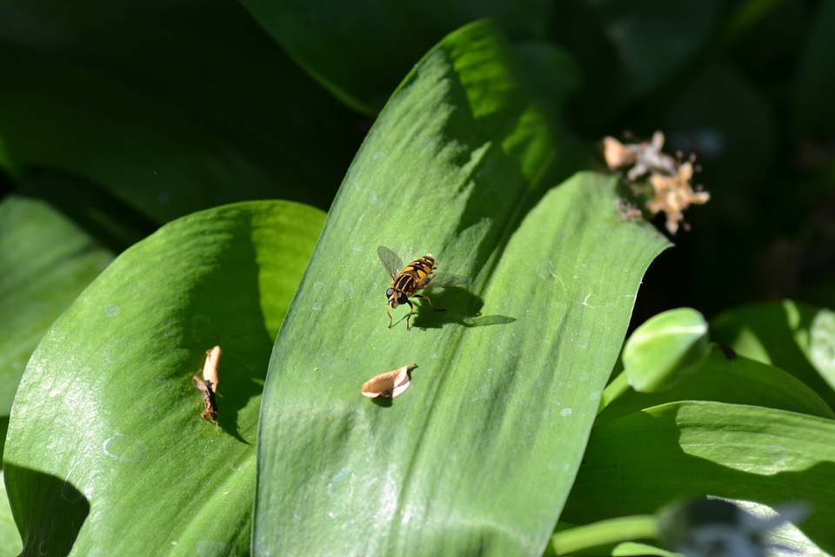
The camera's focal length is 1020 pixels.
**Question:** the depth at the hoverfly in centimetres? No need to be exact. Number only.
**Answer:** 18

